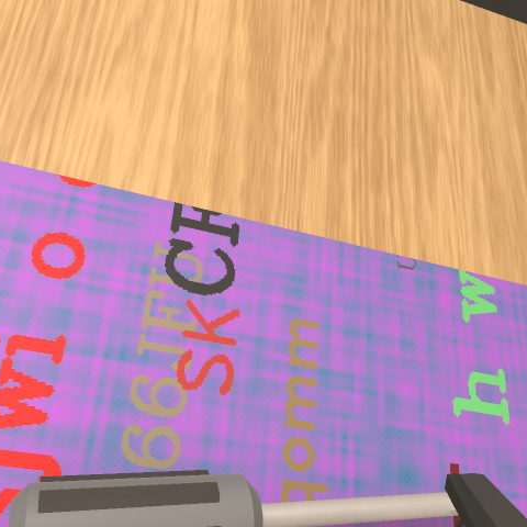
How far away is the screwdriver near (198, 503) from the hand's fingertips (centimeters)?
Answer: 0.5cm.
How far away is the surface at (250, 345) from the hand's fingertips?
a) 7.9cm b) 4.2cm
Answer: b
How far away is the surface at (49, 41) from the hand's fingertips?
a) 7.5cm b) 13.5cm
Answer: b
